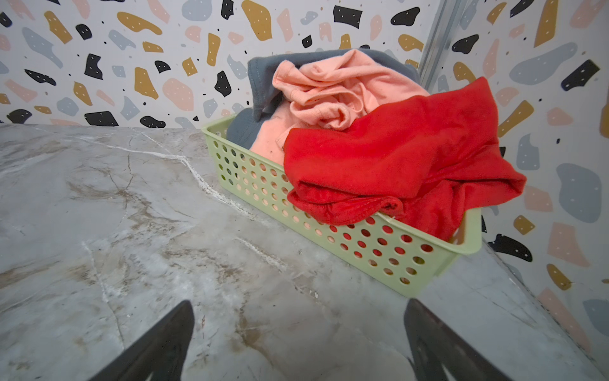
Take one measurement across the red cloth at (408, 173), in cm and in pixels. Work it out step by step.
Real size: about 18.8 cm
Endpoints: (295, 205), (498, 149)
Size in pixels = sqrt((498 - 295)^2 + (205 - 149)^2) = 211 px
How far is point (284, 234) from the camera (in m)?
0.249
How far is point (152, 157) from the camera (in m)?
0.353
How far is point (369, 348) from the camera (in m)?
0.168
